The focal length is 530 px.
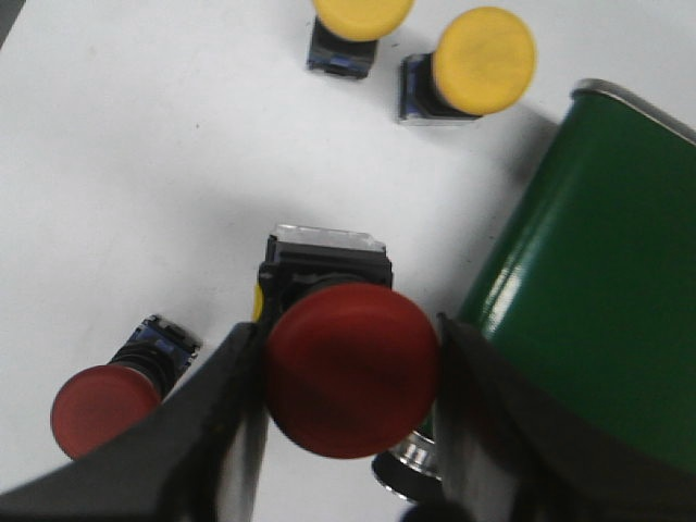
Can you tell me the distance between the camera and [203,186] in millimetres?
261

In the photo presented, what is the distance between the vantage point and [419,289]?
0.906ft

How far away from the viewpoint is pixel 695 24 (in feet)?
0.909

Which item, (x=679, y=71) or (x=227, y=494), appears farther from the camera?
(x=679, y=71)

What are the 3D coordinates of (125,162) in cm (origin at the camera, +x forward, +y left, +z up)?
(25.6, 10.6, 3.6)

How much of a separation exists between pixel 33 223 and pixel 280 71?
0.137 m

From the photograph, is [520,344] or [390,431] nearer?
[390,431]

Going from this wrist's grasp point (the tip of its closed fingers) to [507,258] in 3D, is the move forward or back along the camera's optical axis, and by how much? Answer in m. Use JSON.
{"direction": "forward", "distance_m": 0.096}

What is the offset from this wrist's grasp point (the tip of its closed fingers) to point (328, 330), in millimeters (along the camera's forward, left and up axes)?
(-8, 4, 15)

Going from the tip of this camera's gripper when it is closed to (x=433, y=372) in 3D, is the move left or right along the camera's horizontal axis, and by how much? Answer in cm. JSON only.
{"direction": "right", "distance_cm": 1.8}

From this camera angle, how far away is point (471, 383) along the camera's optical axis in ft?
0.286

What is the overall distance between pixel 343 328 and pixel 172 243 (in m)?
0.176

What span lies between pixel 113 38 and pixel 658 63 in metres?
0.268

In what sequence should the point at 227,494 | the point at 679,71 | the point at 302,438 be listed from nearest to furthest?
the point at 227,494
the point at 302,438
the point at 679,71

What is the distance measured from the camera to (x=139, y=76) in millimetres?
253

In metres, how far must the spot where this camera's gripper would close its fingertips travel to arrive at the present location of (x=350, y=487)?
0.194

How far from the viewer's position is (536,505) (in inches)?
2.28

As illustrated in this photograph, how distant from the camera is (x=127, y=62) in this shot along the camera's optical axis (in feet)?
0.826

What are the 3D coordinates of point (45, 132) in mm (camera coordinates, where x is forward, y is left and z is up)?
(251, 141, 50)

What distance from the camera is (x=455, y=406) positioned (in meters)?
0.096

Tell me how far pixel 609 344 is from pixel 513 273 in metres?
0.049

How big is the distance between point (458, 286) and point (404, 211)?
4.9 cm

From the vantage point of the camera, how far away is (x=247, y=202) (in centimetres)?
26.4

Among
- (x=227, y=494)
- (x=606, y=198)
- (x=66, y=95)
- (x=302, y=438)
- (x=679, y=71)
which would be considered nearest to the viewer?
(x=227, y=494)

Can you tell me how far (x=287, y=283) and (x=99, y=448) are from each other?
0.081 metres

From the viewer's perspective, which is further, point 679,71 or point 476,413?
point 679,71

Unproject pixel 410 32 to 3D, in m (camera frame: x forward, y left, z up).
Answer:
(0.263, -0.030, 0.101)
